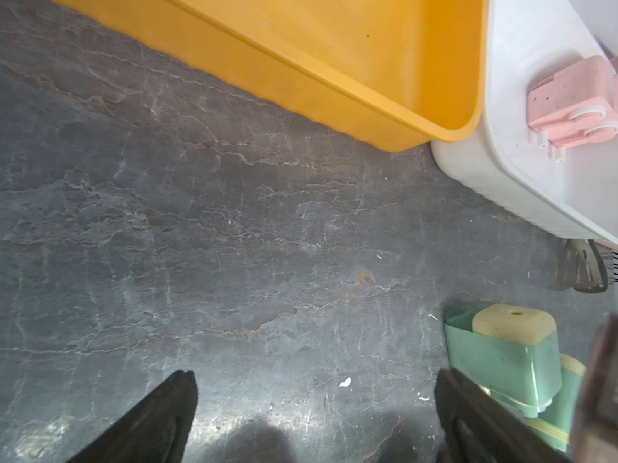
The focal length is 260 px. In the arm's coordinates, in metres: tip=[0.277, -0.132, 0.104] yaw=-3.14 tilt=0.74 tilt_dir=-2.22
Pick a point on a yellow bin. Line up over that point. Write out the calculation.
Yellow bin: pixel (374, 66)
Going straight down, the gripper lands at: (246, 323)
Gap right in the picture ~ 0.118 m
Gap up in the picture ~ 0.216 m
Picture right, in the arm's axes = (cos(yaw), sin(yaw)) = (cos(-3.14), sin(-3.14)) = (-1.000, -0.002)
Picture up, in the arm's axes = (-sin(yaw), cos(yaw)) = (0.002, -1.000)
Move = gap right * picture right + gap up * picture up = 0.118 * (-1.000, -0.002) + 0.216 * (0.002, -1.000) = (-0.118, -0.216) m
New position = tip + move = (0.277, -0.132) + (-0.118, -0.216) = (0.159, -0.348) m
Length of the move = sqrt((-0.118)**2 + (-0.216)**2) = 0.246 m
Lined up before moving (within 0.02 m)? 0.246 >= 0.02, so no
